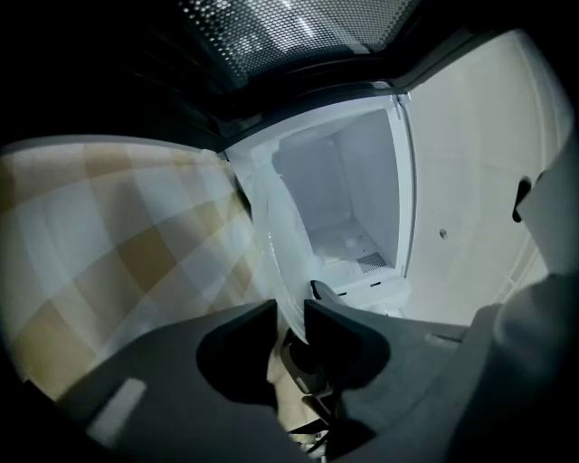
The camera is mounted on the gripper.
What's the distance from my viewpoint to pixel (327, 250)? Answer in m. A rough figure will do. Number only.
0.36
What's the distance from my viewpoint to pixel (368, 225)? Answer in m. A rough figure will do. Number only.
0.33
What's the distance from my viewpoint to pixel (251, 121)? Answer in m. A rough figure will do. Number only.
0.10
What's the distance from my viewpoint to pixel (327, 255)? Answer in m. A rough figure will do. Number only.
0.34
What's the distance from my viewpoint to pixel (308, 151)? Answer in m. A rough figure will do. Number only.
0.36
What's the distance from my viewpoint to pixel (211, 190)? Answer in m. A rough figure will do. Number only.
0.14
